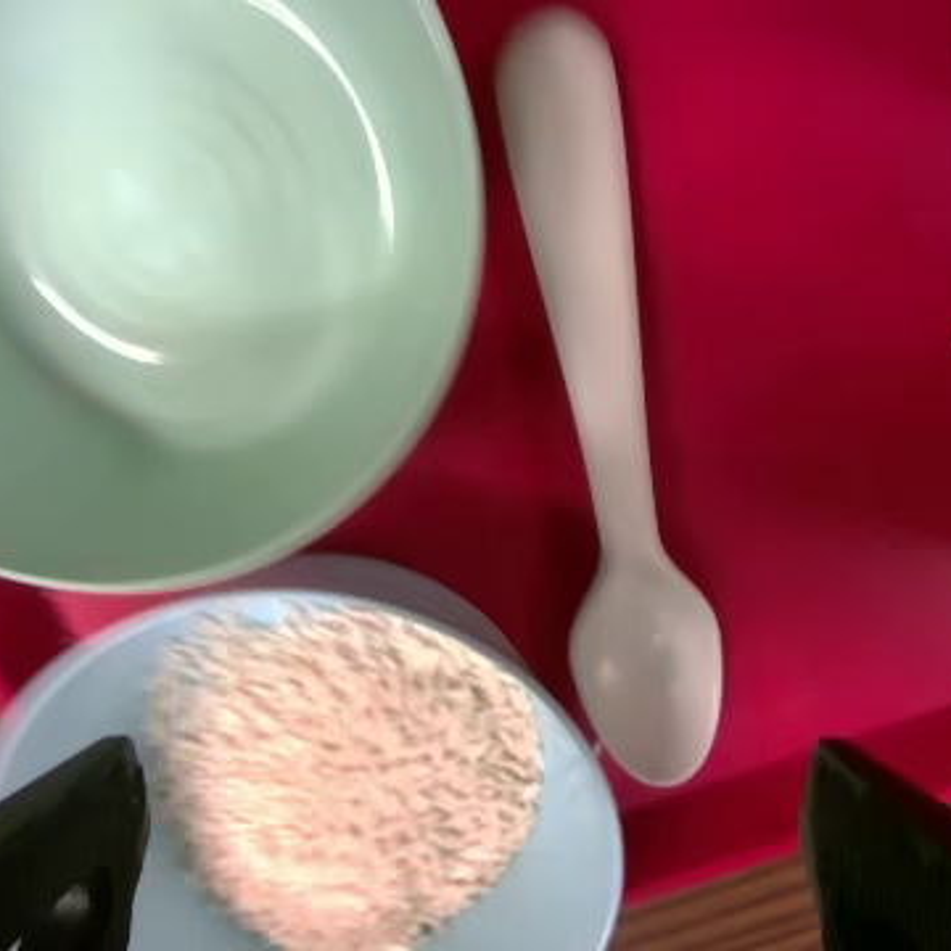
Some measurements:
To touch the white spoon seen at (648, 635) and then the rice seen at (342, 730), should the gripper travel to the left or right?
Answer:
left
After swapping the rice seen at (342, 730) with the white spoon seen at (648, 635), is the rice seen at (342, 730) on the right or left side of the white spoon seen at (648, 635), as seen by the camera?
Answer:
right
